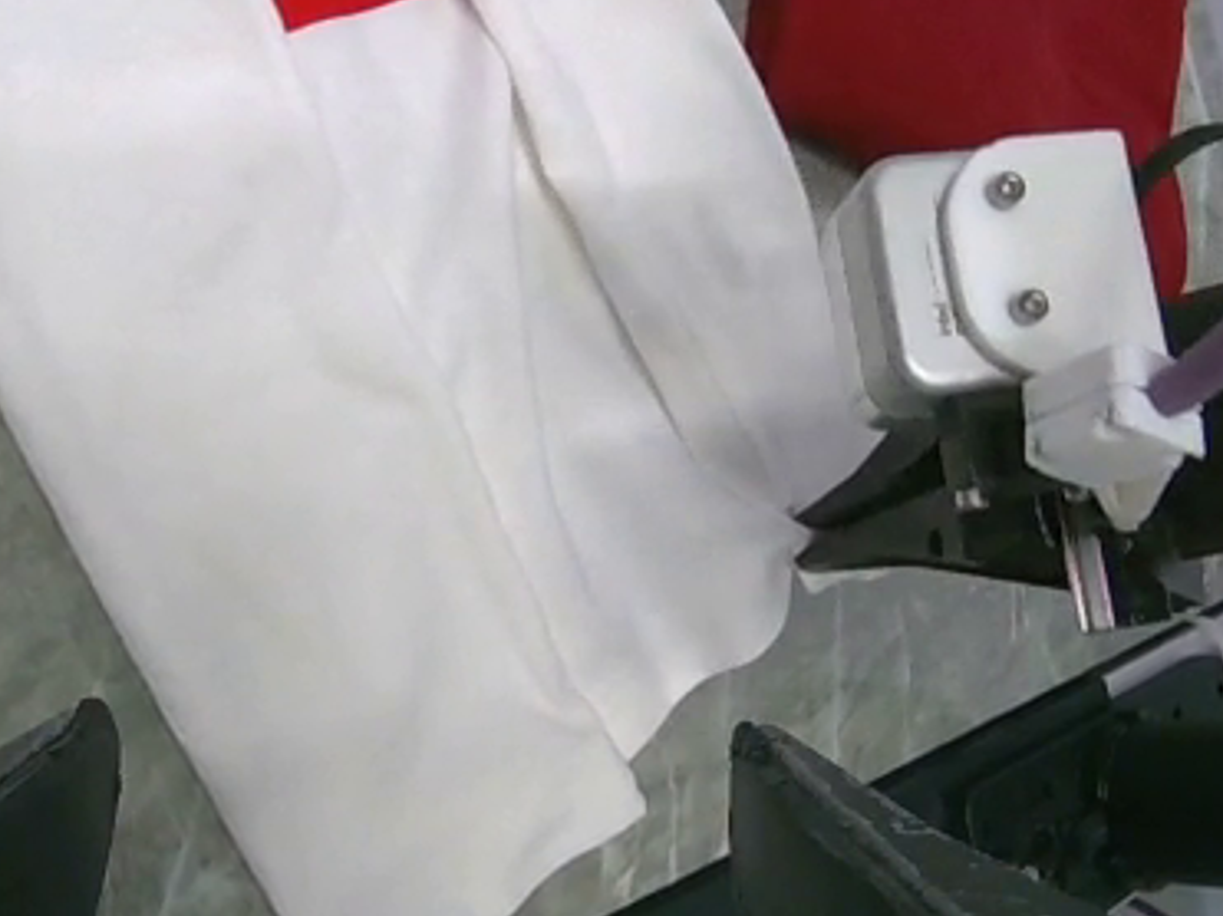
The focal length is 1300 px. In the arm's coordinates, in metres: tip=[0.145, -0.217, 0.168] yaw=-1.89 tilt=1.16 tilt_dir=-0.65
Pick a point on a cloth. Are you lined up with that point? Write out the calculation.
Cloth: pixel (347, 192)
Spot straight below the gripper: (7, 769)
Error right in the image ≈ 0.075 m
Error up in the image ≈ 0.152 m
Image right, in the arm's axes = (cos(yaw), sin(yaw)) = (cos(-1.89), sin(-1.89)) = (-0.314, -0.949)
Image up, in the arm's axes = (-sin(yaw), cos(yaw)) = (0.949, -0.314)
Move = error right × image right + error up × image up = 0.075 × (-0.314, -0.949) + 0.152 × (0.949, -0.314) = (0.121, -0.119) m
New position = tip + move = (0.145, -0.217) + (0.121, -0.119) = (0.266, -0.336) m
Length of the move = √(0.121² + (-0.119)²) = 0.170 m
Lined up (within 0.02 m)? 0.170 ≥ 0.02, so no
